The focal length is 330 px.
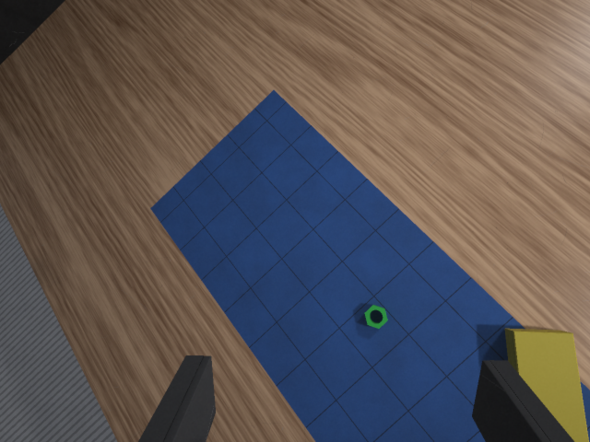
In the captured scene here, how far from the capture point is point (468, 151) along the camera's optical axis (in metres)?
0.325

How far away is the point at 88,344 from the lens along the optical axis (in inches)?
16.15

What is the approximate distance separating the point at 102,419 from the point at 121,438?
94.6 centimetres

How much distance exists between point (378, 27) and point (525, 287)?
32.4 cm

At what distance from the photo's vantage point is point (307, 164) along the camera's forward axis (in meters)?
0.375

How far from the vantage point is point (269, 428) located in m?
0.328

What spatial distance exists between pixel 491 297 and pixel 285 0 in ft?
1.411

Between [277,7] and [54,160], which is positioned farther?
[54,160]

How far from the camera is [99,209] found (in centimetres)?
44.9

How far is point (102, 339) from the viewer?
40.6 cm

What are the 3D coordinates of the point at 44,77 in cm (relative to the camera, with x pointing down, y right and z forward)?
(-22.3, -38.5, 53.7)

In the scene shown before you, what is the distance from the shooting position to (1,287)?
4.461 ft

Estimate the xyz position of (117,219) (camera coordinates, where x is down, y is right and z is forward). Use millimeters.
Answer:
(-2, -225, 437)

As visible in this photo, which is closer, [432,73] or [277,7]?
[432,73]

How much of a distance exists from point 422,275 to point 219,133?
29.1 cm

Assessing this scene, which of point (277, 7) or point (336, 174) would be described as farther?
point (277, 7)

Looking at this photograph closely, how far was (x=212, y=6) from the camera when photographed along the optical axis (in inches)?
18.39
